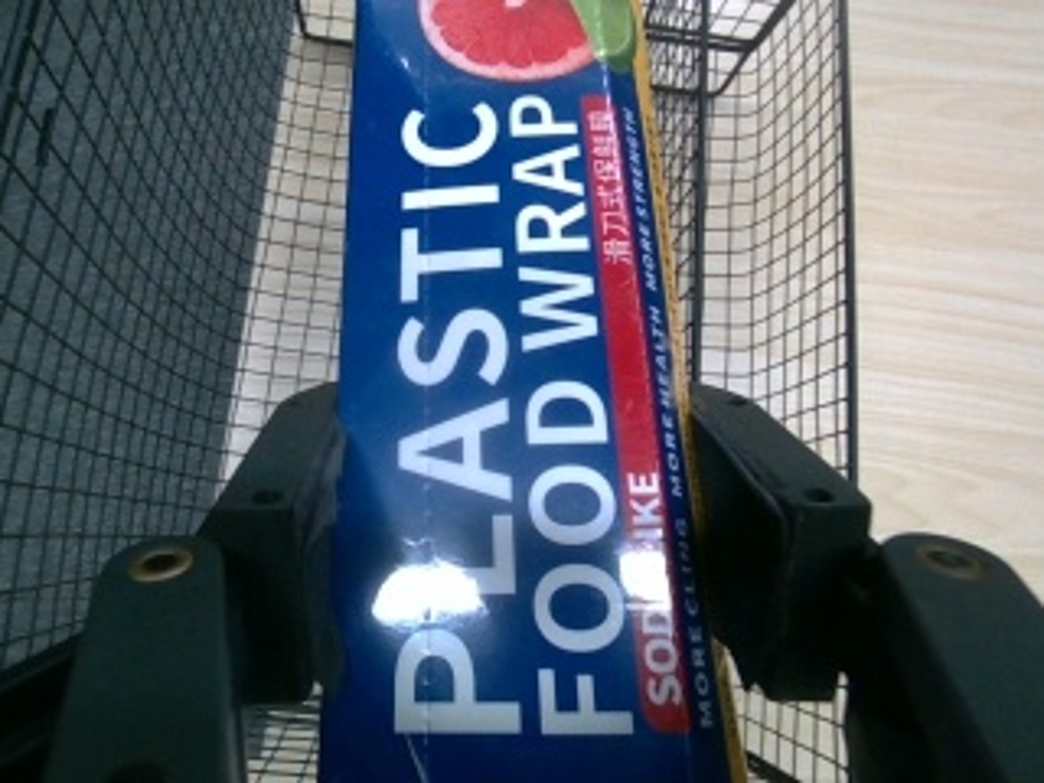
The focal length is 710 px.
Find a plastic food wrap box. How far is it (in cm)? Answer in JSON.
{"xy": [513, 425], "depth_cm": 8.8}
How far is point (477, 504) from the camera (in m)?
0.09
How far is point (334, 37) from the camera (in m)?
0.40
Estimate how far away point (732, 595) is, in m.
0.08
